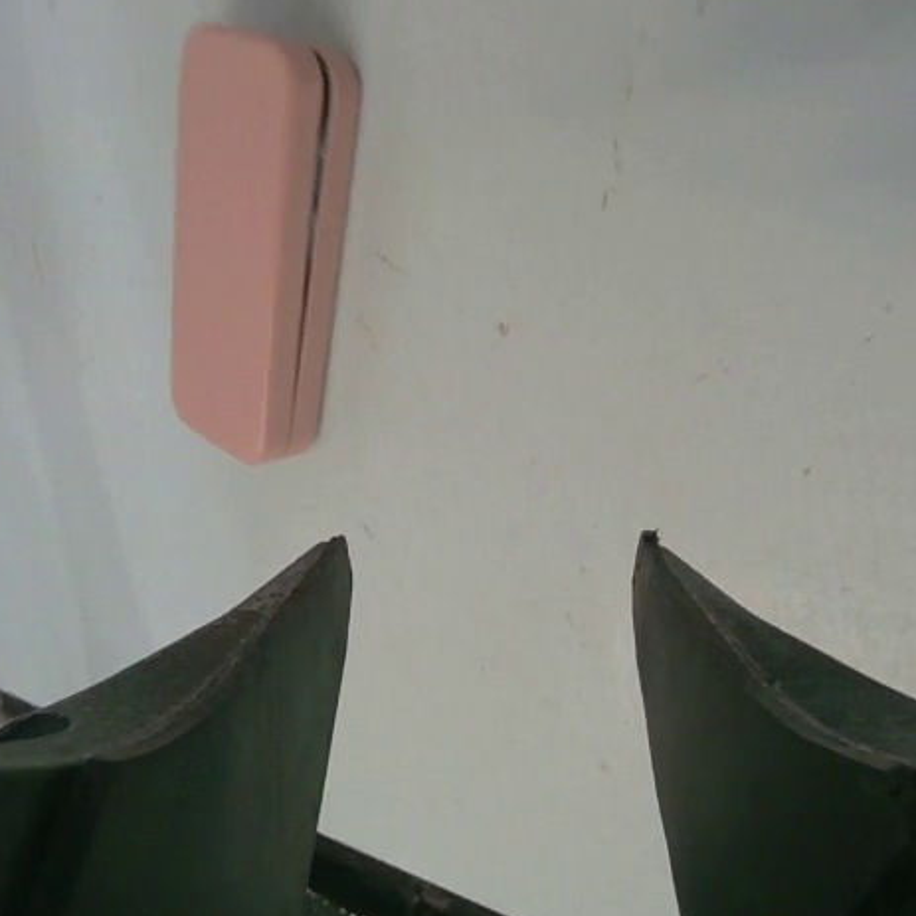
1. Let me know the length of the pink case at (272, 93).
Tip to tip, the pink case at (272, 93) measures about 15.8 centimeters.
